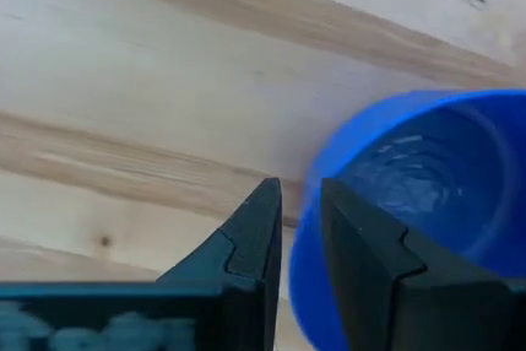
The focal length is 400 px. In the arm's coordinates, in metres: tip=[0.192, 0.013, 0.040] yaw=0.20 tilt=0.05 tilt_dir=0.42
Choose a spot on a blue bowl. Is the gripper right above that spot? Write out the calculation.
Blue bowl: at (495, 166)
Going straight down, the gripper lands at: (292, 133)
Gap right in the picture ≈ 0.085 m
Gap up in the picture ≈ -0.014 m
Picture right, in the arm's axes = (cos(yaw), sin(yaw)) = (cos(0.20), sin(0.20)) = (0.980, 0.199)
Picture up, in the arm's axes = (-sin(yaw), cos(yaw)) = (-0.199, 0.980)
Move = gap right × picture right + gap up × picture up = 0.085 × (0.980, 0.199) + (-0.014) × (-0.199, 0.980) = (0.086, 0.003) m
Target = tip + move = (0.192, 0.013) + (0.086, 0.003) = (0.278, 0.016) m
Length of the move = √(0.086² + 0.003²) = 0.086 m
Lined up (within 0.02 m)? 0.086 ≥ 0.02, so no
